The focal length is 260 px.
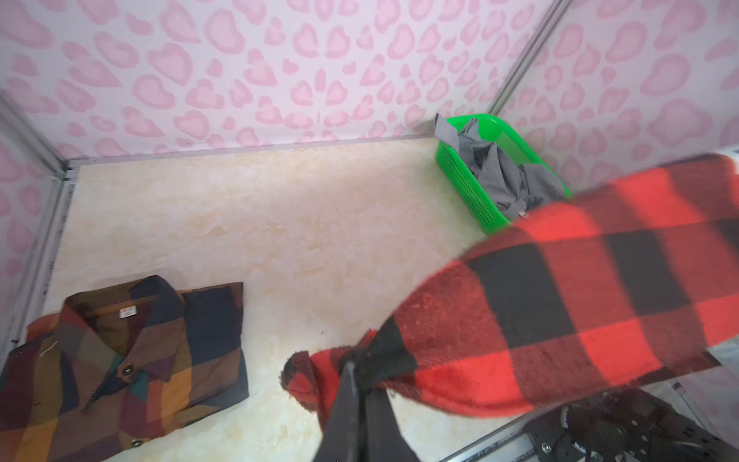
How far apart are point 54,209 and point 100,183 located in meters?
0.095

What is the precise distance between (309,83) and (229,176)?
0.288m

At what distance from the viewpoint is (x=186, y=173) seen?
1.997ft

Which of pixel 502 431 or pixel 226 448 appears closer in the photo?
pixel 226 448

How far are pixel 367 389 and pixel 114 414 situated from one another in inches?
18.31

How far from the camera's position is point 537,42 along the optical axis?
0.709 m

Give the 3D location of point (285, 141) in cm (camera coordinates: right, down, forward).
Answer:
(-21.2, -23.8, 73.7)

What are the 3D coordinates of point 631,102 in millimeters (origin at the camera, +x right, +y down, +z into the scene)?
(609, -270, 579)

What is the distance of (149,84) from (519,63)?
3.118ft

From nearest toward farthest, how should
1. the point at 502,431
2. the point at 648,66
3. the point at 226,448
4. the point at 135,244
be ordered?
1. the point at 226,448
2. the point at 502,431
3. the point at 135,244
4. the point at 648,66

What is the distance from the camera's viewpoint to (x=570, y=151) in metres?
0.706

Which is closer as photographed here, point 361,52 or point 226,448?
point 226,448

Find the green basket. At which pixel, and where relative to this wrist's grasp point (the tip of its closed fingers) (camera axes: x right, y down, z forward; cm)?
(467, 188), offset (28.4, -15.6, 58.3)

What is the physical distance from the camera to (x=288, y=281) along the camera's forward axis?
52.2cm

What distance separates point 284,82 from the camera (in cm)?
60.9

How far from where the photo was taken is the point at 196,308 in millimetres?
434

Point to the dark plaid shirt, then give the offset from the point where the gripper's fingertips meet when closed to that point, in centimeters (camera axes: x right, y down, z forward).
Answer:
[120, 359], offset (-33.8, 11.9, 27.2)

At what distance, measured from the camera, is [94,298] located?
0.400 metres

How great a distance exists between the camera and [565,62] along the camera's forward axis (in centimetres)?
68.1
